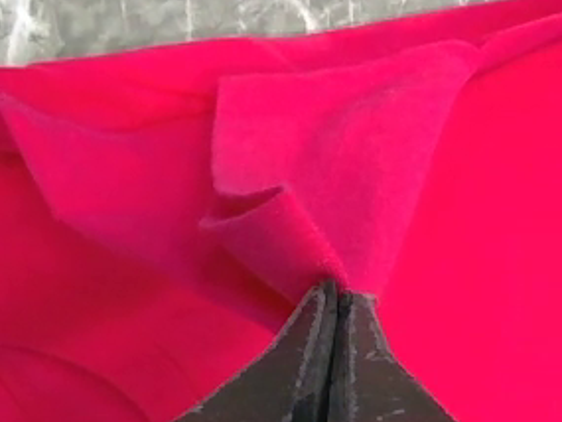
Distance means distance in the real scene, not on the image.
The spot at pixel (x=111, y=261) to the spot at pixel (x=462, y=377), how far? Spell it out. eighteen centimetres
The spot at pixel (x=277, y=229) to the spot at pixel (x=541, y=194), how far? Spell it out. twenty-nine centimetres
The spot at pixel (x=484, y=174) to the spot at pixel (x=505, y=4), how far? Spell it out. ten centimetres
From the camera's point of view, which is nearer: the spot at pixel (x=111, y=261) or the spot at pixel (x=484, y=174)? the spot at pixel (x=111, y=261)
